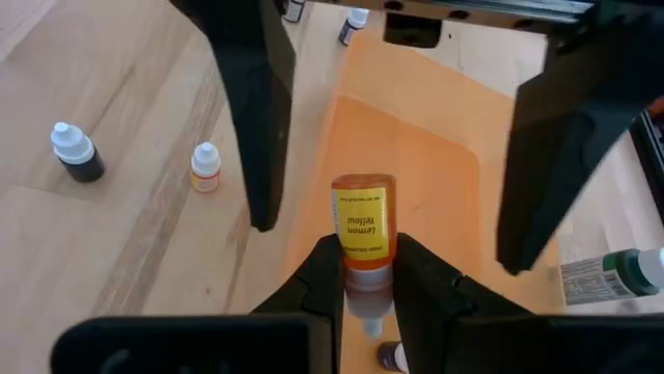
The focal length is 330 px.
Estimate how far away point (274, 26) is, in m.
0.094
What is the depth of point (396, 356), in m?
0.209
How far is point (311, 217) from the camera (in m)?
0.256
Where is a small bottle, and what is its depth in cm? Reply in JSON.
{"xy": [75, 150], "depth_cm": 18.4}
